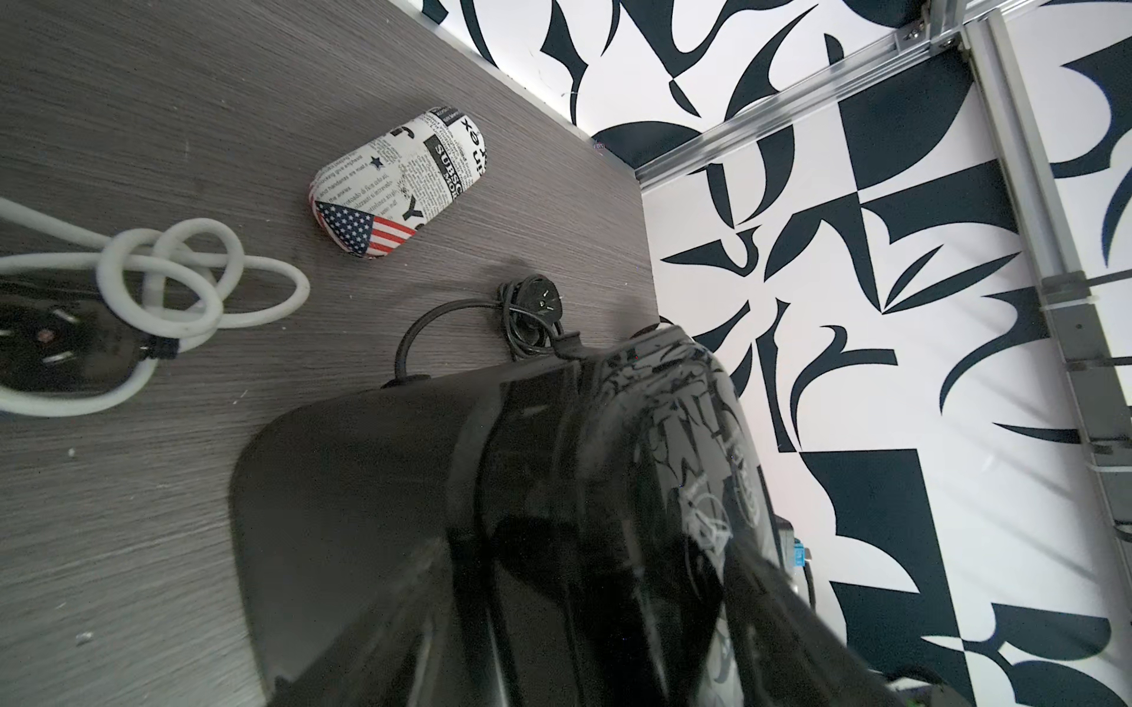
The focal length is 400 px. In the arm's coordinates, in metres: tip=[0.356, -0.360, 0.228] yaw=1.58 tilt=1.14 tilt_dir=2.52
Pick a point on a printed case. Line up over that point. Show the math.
Printed case: pixel (398, 183)
Where the gripper would land: (577, 564)
Offset right in the picture: about 0.016 m (as if seen from straight overhead; perspective puts the point's pixel left of the landing spot)
Offset up in the picture: about 0.208 m
Picture right, in the arm's axes = (cos(yaw), sin(yaw)) = (cos(1.58), sin(1.58)) = (-0.009, 1.000)
Picture up, in the arm's axes = (-sin(yaw), cos(yaw)) = (-1.000, -0.009)
Move = offset right * picture right + offset up * picture up = 0.016 * (-0.009, 1.000) + 0.208 * (-1.000, -0.009) = (-0.208, 0.014) m
Goal = tip + move = (0.356, -0.360) + (-0.208, 0.014) = (0.148, -0.346) m
Distance to move = sqrt((-0.208)^2 + 0.014^2) = 0.208 m
Lined up already (within 0.02 m)? 0.208 >= 0.02, so no
